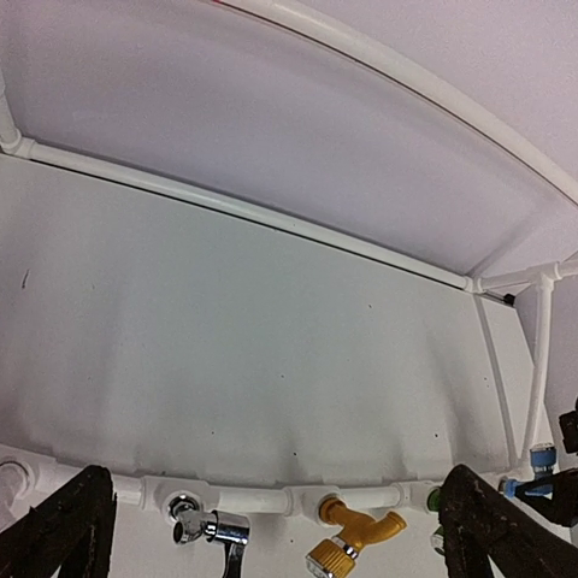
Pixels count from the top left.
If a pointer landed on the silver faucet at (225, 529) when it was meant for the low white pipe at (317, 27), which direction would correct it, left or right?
Right.
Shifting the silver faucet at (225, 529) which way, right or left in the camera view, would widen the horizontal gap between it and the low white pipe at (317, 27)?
Left.
